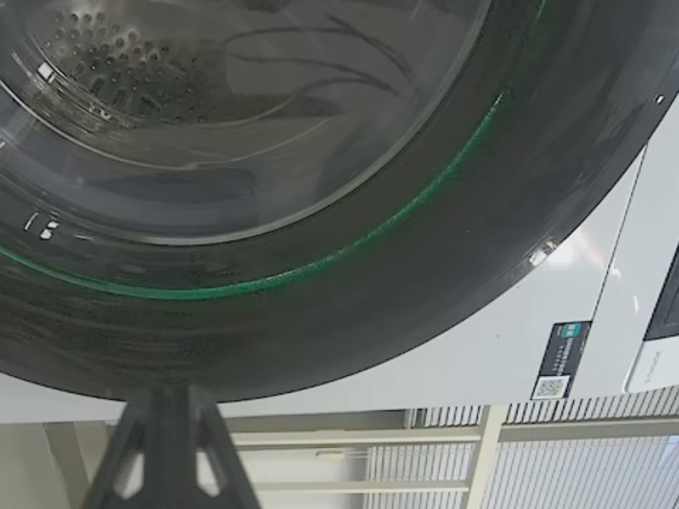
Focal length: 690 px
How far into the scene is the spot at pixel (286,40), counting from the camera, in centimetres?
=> ~38.6 centimetres
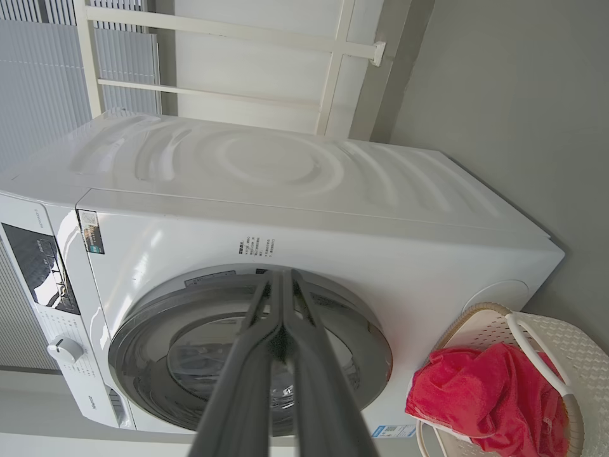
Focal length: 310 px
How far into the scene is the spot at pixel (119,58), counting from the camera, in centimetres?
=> ~104.8 centimetres
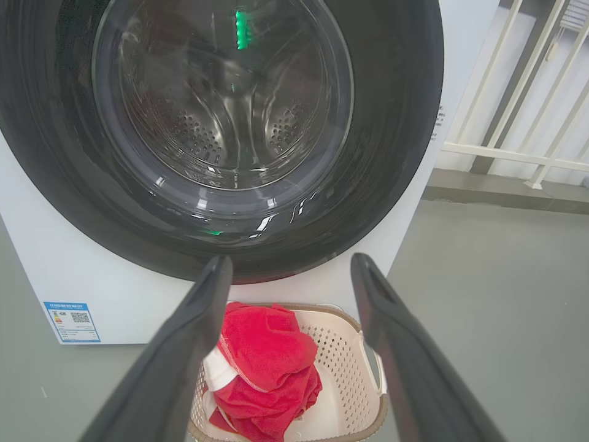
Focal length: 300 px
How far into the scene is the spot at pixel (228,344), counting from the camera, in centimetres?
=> ~44.4 centimetres
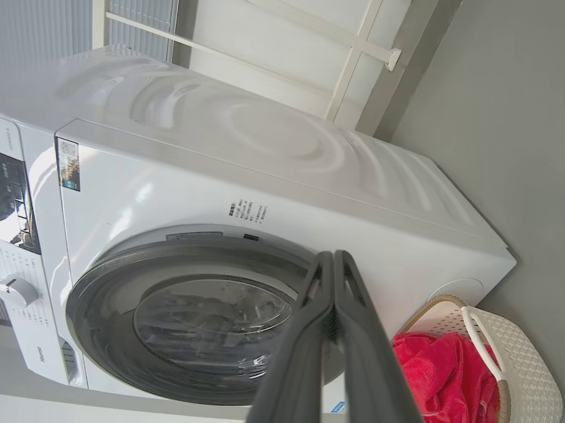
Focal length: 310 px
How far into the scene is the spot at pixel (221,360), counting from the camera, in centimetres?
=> ~65.0 centimetres
